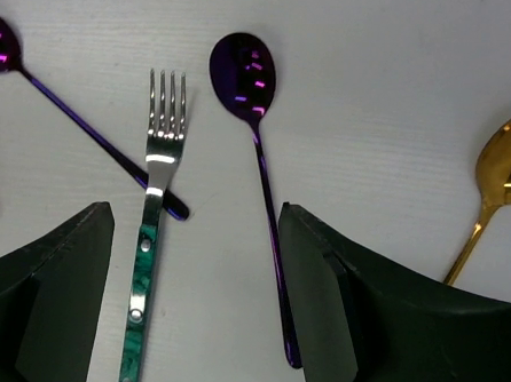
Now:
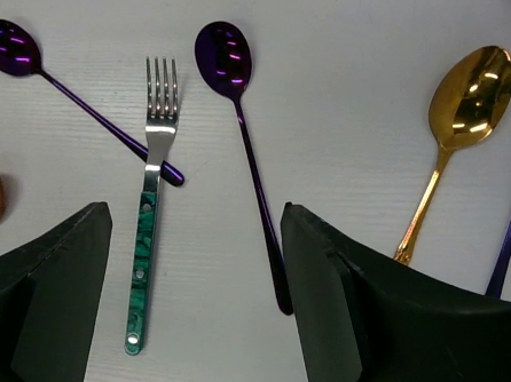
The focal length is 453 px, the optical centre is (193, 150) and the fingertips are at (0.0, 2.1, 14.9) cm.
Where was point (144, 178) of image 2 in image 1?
[144, 206]
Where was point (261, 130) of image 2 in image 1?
[281, 163]
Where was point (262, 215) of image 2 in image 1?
[276, 261]
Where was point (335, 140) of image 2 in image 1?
[364, 181]
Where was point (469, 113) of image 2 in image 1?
out of view
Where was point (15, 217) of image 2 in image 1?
out of view
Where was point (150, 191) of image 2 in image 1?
[150, 224]
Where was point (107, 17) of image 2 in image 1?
[102, 8]
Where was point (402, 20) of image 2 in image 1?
[460, 45]
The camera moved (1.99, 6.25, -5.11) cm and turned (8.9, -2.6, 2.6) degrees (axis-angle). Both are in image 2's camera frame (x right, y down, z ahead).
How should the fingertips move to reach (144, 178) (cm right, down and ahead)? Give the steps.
In image 1: (144, 206)
Lens distortion: small
Without the rotation = (144, 206) rotated by (-8.9, 2.6, -2.6) degrees = (168, 281)
Disparity in y = 281 − 178 = 103 px
Pixels from centre = 281 − 150 = 131 px
Depth = (focal length × move down − pixels from centre × move ahead) ÷ disparity = (453 × 6.25 − 131 × (-5.11)) ÷ 103 = (2831.25 − (-669.41)) ÷ 103 = 3500.66 ÷ 103 = 34.0 cm
Right of the camera = (x − centre x) × depth ÷ focal length = (144 − 193) × 34.0 ÷ 453 = -3.7 cm
Down from the camera = (y − centre y) × depth ÷ focal length = (178 − 150) × 34.0 ÷ 453 = 2.1 cm
Offset = (right, down, depth) − fingertips = (-3.7, 2.1, 34.0) − (0.0, 2.1, 14.9) = (-3.7, 0.0, 19.1) cm
Is that point where the fingertips would close? no
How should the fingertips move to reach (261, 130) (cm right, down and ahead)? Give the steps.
In image 1: (281, 163)
Lens distortion: small
Without the rotation = (281, 163) rotated by (-8.9, 2.6, -2.6) degrees = (306, 230)
Disparity in y = 230 − 130 = 100 px
Pixels from centre = 230 − 150 = 80 px
Depth = (focal length × move down − pixels from centre × move ahead) ÷ disparity = (453 × 6.25 − 80 × (-5.11)) ÷ 100 = (2831.25 − (-408.8)) ÷ 100 = 3240.05 ÷ 100 = 32.4 cm
Right of the camera = (x − centre x) × depth ÷ focal length = (261 − 193) × 32.4 ÷ 453 = 4.9 cm
Down from the camera = (y − centre y) × depth ÷ focal length = (130 − 150) × 32.4 ÷ 453 = -1.4 cm
Offset = (right, down, depth) − fingertips = (4.9, -1.4, 32.4) − (0.0, 2.1, 14.9) = (4.9, -3.5, 17.5) cm
Is that point where the fingertips would close? no
